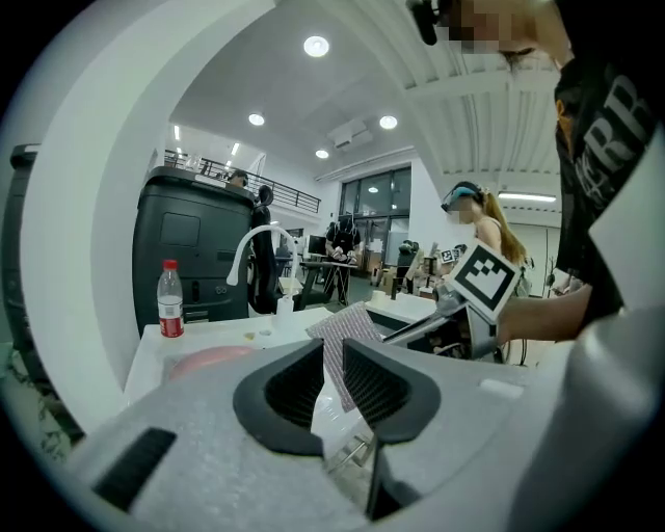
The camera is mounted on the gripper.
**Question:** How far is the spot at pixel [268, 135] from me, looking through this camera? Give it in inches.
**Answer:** 172 in

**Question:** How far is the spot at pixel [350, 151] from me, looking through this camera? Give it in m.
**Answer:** 5.30 m

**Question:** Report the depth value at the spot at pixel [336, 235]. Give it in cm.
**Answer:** 237 cm

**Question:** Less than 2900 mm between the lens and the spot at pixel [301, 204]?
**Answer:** no

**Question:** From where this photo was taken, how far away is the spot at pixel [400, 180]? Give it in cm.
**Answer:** 490 cm

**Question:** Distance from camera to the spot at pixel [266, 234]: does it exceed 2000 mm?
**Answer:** no

